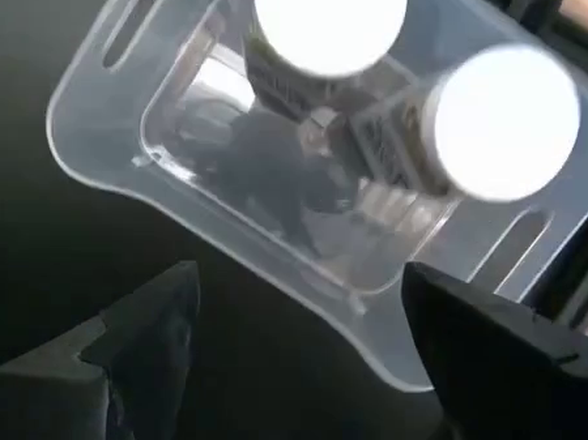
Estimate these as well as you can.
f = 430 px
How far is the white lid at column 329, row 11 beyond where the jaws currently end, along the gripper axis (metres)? about 0.039 m
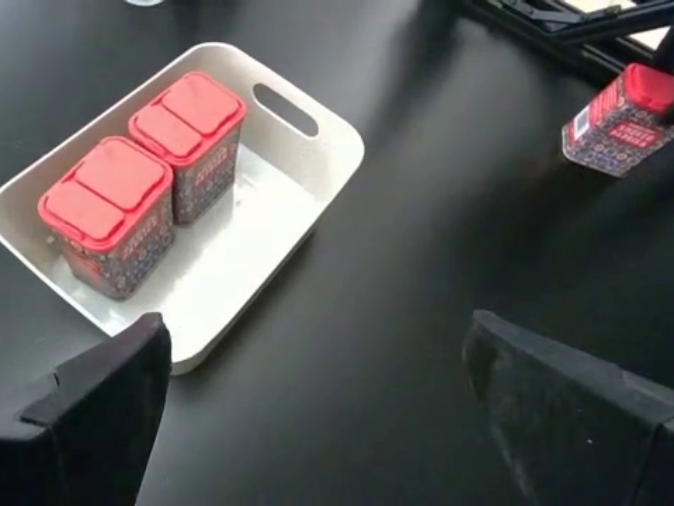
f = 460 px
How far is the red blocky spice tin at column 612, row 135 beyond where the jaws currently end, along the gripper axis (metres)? about 0.323 m
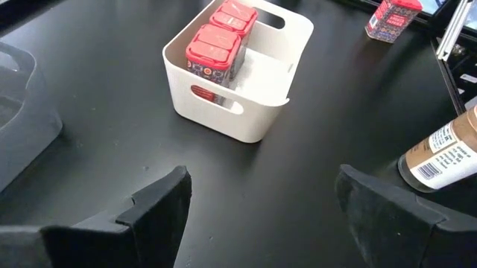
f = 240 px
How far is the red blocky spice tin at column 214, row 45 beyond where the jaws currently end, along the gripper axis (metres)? about 0.178 m
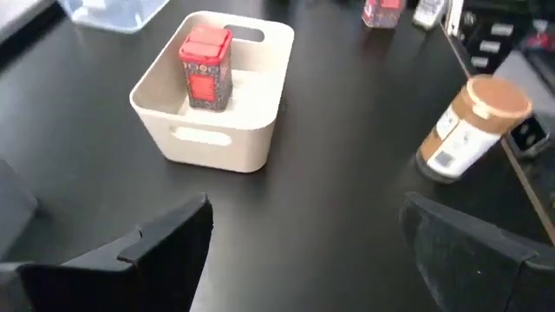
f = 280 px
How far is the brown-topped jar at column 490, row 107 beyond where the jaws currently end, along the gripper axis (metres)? about 0.161 m
